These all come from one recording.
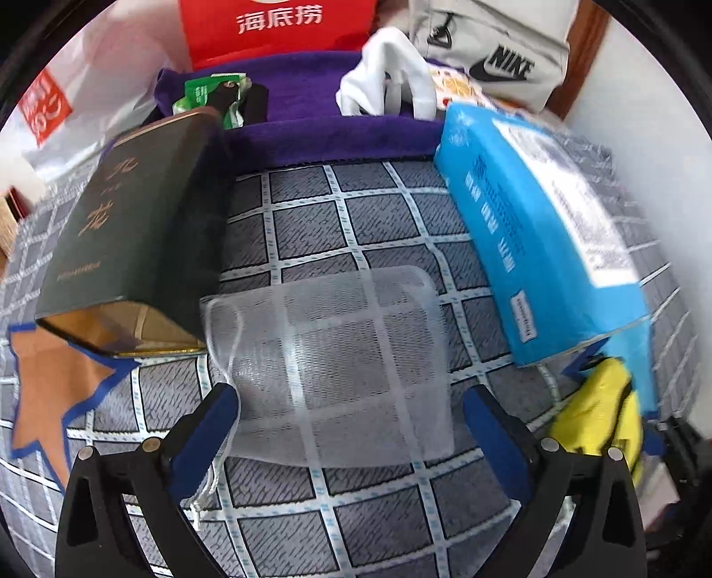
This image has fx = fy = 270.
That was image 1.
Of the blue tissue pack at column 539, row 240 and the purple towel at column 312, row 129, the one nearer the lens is the blue tissue pack.
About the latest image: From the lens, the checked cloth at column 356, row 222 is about 150 millimetres away.
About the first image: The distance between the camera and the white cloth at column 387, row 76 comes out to 147 millimetres.
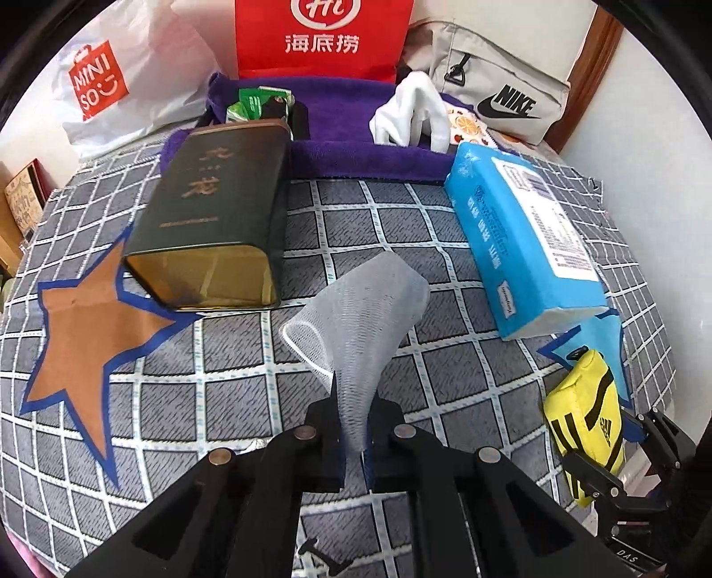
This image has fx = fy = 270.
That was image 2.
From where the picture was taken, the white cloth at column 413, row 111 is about 195 millimetres away.
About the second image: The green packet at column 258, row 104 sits 213 millimetres from the camera.
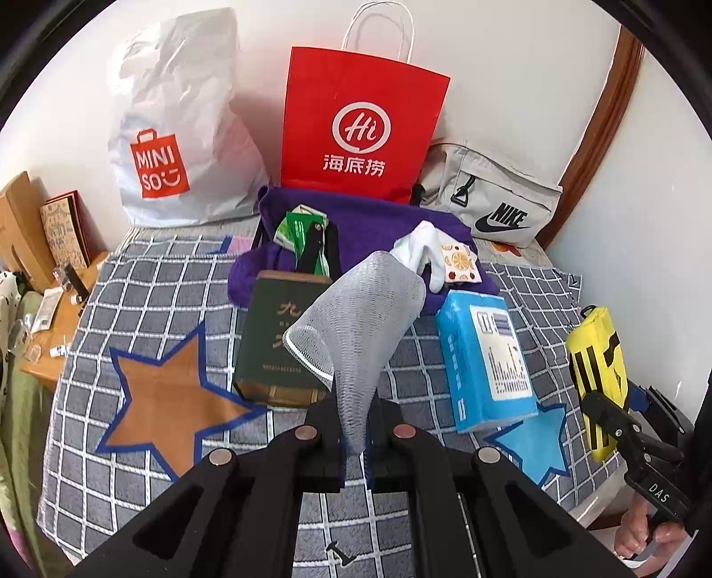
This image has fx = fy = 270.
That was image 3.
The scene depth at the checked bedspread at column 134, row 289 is 279 millimetres.
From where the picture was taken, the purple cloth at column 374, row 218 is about 445 millimetres away.
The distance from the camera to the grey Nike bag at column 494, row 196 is 427 millimetres.
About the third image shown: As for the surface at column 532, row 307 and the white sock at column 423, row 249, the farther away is the surface at column 532, row 307.
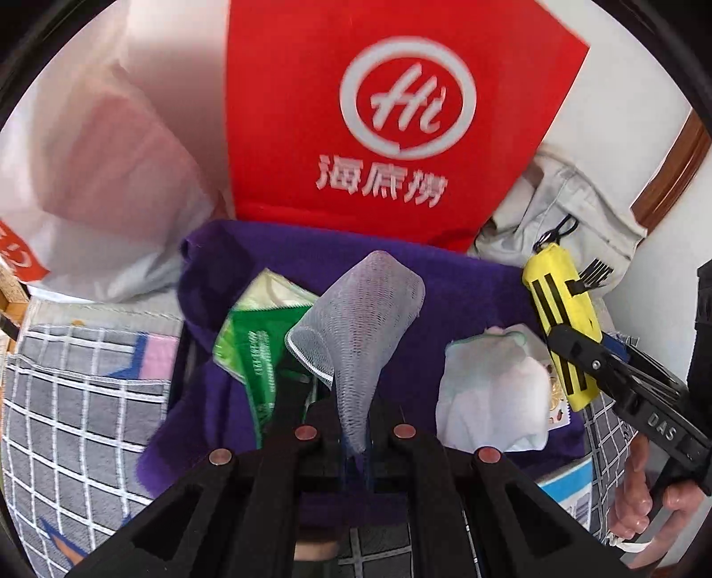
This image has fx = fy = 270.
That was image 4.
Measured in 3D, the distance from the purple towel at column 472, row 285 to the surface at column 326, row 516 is 238 millimetres.
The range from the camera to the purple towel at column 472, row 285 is 257 millimetres.
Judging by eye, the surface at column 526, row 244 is 249 millimetres from the camera.
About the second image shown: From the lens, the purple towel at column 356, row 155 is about 194 millimetres away.
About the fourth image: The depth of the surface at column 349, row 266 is 232 millimetres.
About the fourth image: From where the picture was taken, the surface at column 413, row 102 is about 126 millimetres away.
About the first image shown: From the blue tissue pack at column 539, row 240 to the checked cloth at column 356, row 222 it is 97 millimetres.
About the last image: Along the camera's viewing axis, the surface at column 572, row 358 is 121 millimetres out.
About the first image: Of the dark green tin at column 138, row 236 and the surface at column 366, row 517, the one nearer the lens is the dark green tin at column 138, row 236.
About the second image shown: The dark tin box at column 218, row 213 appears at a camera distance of 108 millimetres.
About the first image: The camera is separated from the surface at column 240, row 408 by 105 millimetres.
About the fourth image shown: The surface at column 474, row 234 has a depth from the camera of 239 millimetres.
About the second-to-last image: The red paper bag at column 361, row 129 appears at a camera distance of 337 millimetres.
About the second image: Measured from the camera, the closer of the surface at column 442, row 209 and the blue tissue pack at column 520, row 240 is the blue tissue pack at column 520, row 240.
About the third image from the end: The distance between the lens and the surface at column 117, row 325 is 135 millimetres.
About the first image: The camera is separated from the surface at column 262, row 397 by 110 millimetres.
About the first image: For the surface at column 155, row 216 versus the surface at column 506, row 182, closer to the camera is the surface at column 155, row 216.
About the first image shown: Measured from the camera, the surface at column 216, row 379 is 110 millimetres away.
